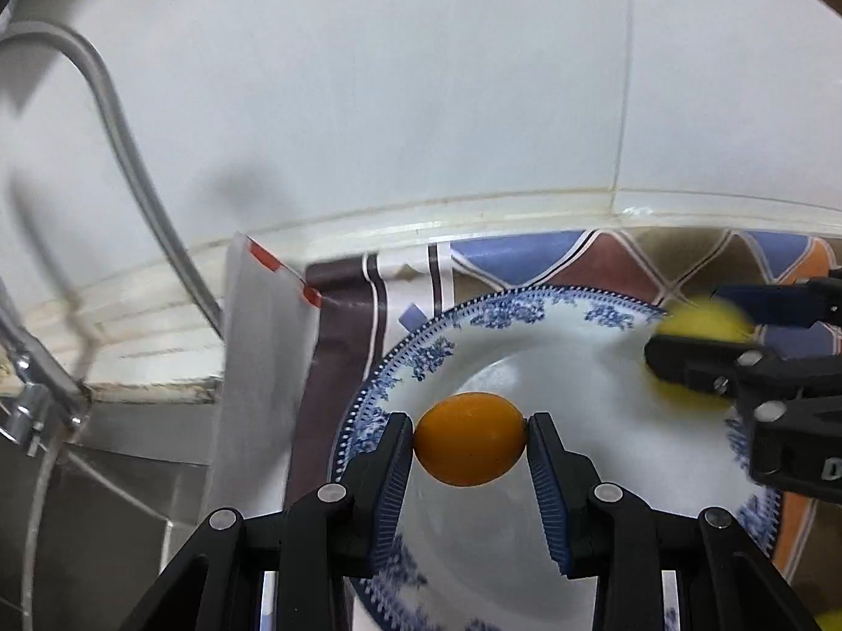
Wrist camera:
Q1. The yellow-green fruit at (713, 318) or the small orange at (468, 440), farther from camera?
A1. yellow-green fruit

